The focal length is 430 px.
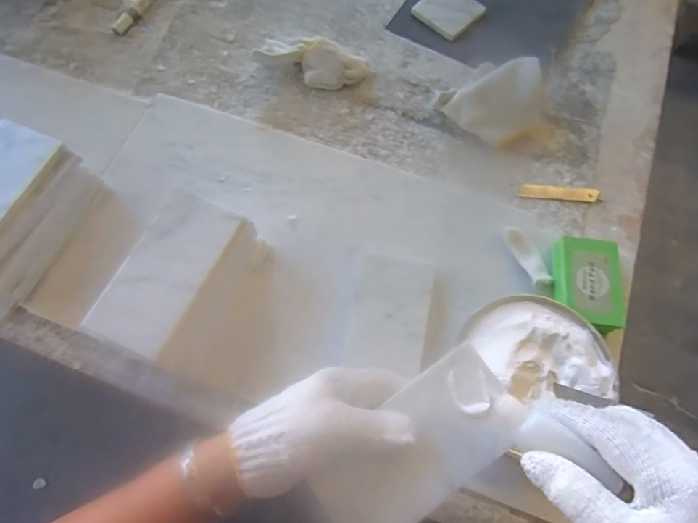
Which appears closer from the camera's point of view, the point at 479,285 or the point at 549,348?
the point at 549,348

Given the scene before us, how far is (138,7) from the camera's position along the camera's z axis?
616mm

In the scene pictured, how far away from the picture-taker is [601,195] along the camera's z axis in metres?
0.523

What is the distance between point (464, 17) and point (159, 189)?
47.4cm

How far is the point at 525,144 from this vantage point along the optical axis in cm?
54.2

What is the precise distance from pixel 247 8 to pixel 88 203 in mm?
364

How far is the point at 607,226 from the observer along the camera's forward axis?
0.514 metres

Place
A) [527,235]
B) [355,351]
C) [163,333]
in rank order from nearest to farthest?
[163,333], [355,351], [527,235]

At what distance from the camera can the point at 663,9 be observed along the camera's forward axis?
636mm

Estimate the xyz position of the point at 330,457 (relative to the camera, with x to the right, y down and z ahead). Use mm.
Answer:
(-12, 133, 291)

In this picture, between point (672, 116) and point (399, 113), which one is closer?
point (399, 113)

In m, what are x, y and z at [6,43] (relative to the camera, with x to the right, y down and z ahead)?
(-0.463, -0.296, 0.598)

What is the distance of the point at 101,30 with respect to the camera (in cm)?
61.4

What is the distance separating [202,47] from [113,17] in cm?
13.0

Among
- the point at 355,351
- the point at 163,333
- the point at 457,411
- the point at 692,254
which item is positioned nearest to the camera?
the point at 457,411

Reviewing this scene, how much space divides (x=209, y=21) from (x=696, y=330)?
1456 mm

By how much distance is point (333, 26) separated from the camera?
0.619 m

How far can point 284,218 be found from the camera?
1.641 feet

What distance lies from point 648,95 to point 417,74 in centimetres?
30.8

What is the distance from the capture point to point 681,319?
1.251 meters

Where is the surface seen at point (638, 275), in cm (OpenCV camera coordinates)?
(89.1, 4.4, 131.8)

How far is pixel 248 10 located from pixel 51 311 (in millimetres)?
479

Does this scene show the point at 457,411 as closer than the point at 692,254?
Yes
